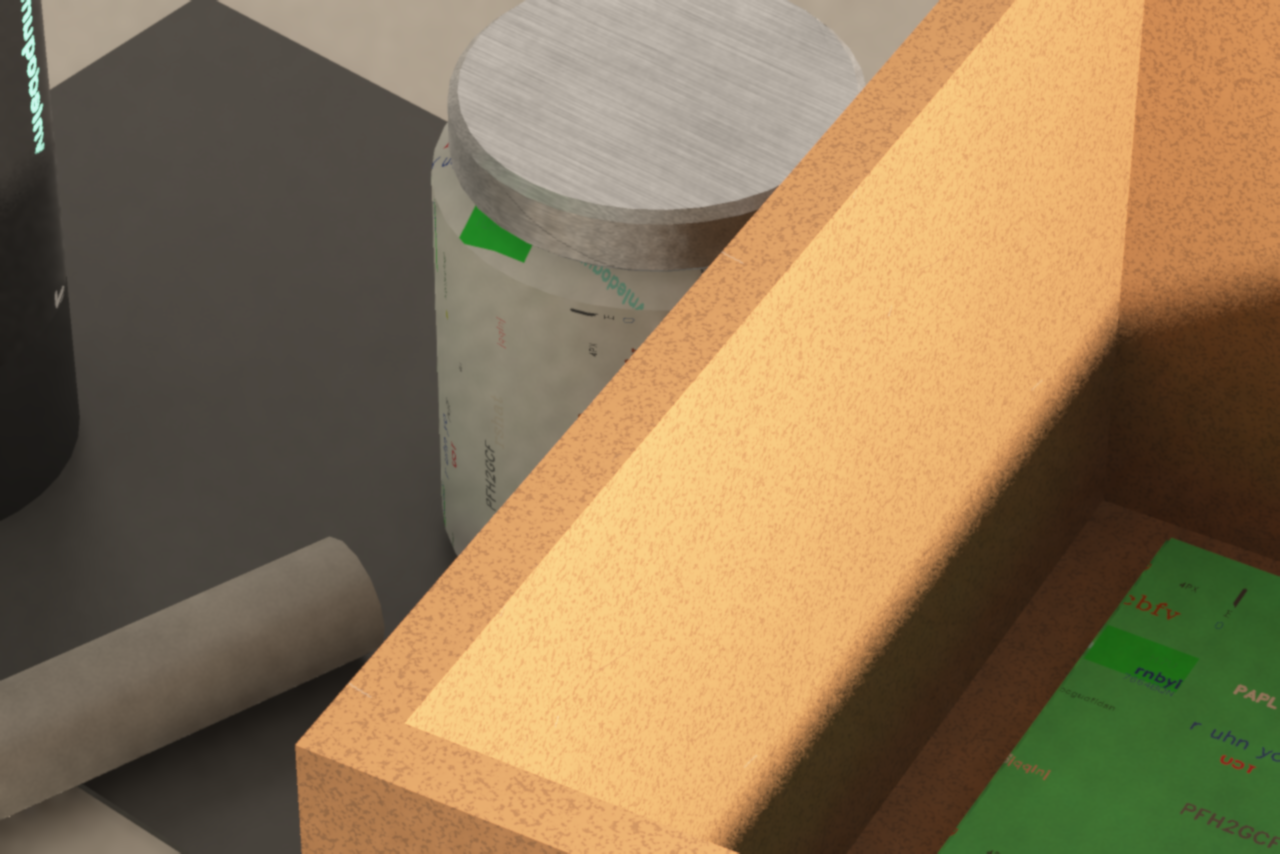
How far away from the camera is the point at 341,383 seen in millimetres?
1072

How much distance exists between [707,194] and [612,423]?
0.483ft

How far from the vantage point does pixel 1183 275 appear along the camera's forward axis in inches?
39.05

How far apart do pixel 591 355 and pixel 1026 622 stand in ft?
0.386

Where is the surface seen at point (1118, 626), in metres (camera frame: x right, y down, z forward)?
(0.096, 0.040, 0.991)

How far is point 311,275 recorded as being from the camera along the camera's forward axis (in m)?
1.101

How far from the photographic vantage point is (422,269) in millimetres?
1103

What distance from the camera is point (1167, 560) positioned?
1006 mm

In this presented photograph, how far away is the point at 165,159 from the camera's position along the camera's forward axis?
1.133 meters

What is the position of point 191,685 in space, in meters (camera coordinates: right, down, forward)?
(-0.088, 0.051, 0.972)

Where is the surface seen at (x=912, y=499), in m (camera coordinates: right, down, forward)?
(0.051, 0.014, 0.927)

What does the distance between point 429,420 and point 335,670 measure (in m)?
0.080

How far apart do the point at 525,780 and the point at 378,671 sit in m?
0.033

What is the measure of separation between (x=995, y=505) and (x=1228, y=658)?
5.7 cm

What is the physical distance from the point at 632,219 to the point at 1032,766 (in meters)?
0.133

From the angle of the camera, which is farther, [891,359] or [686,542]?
[891,359]

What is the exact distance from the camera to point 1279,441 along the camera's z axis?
100.5cm

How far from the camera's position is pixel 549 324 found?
95.3 centimetres

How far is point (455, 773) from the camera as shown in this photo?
738 mm

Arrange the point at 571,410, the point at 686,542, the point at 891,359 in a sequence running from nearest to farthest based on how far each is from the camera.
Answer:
the point at 686,542 < the point at 891,359 < the point at 571,410

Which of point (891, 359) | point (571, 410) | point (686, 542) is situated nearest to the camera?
point (686, 542)

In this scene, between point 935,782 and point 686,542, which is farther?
point 935,782
